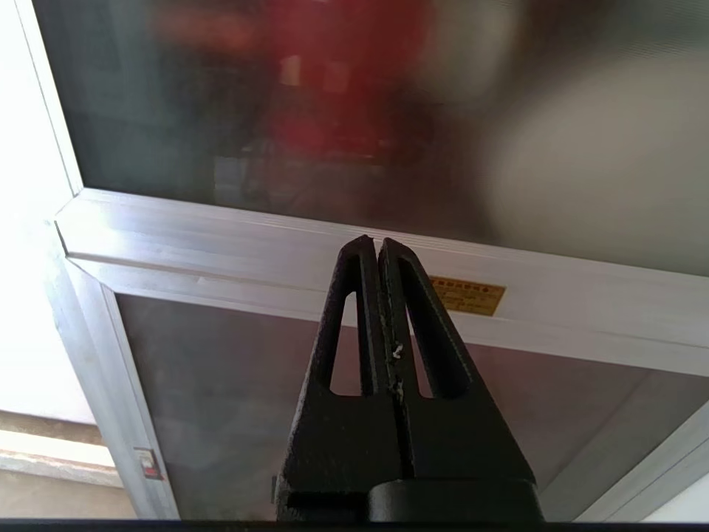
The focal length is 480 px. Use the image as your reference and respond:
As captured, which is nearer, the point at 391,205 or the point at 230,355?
the point at 391,205

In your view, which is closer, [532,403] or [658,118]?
[658,118]

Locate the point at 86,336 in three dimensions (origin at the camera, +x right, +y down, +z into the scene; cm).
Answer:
(-26.2, 6.8, 45.4)

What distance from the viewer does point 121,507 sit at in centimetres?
108.6

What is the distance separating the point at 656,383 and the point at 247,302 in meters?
0.366

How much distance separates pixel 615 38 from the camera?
26.4 cm

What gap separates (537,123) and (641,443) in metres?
0.386

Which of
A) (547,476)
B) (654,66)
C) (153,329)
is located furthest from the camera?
(547,476)

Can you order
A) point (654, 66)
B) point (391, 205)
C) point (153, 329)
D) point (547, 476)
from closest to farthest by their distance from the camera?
point (654, 66) < point (391, 205) < point (153, 329) < point (547, 476)

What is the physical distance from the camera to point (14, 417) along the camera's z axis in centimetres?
101.4

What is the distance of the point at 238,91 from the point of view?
29.1 cm

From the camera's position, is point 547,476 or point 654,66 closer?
point 654,66

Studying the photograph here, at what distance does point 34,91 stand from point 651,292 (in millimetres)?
457

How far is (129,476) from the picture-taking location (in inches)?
25.89

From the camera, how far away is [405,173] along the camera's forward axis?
1.054 feet

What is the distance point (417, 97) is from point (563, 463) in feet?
1.490

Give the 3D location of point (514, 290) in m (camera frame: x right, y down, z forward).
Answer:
(0.121, 0.018, 0.369)

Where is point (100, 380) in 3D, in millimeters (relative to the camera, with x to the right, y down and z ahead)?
(-273, 122, 501)

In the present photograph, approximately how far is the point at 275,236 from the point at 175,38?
146mm

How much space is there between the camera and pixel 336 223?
0.350m

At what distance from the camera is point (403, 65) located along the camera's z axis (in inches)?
10.87

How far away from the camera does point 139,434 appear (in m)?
0.574

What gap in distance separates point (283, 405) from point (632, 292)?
13.46 inches
